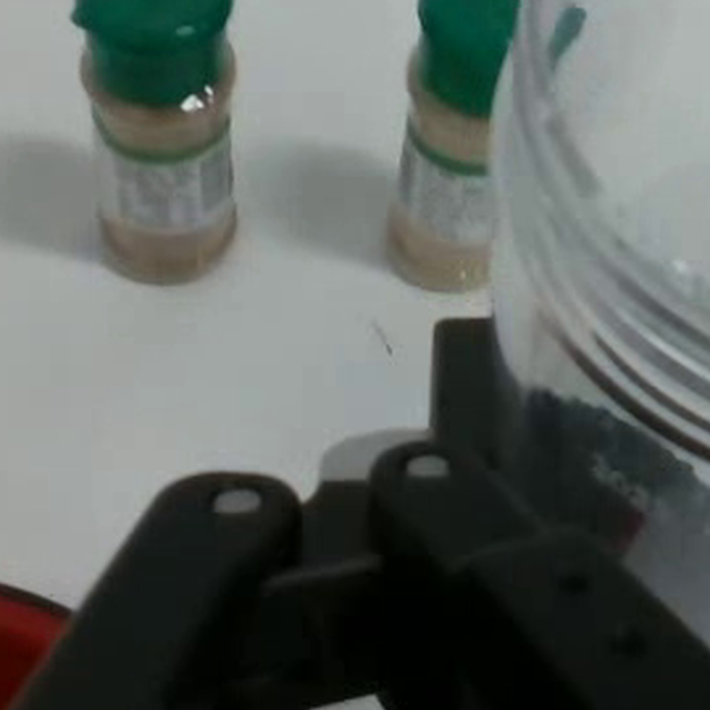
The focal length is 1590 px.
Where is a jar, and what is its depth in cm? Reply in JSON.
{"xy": [151, 6], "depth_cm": 36.7}
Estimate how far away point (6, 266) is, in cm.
43.8
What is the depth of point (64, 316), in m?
0.43
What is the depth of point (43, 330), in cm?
42.8
